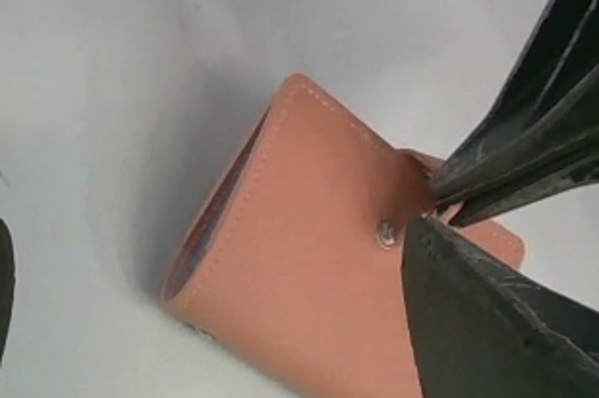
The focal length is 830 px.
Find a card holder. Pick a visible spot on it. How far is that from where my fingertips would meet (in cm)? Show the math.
Where the fingertips would meet: at (206, 239), depth ≈ 14.9 cm
Card holder: at (281, 283), depth ≈ 22.2 cm
Ahead = object depth - fingertip depth = 22.2 - 14.9 = 7.3 cm
Right of the fingertips ≈ 1.9 cm
Down from the fingertips ≈ 2.0 cm
Total distance = √(ahead² + right² + down²) = √(7.3² + 1.9² + 2.0²) = 7.8 cm
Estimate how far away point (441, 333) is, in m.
0.12
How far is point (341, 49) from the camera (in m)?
0.31
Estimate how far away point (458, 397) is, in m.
0.12
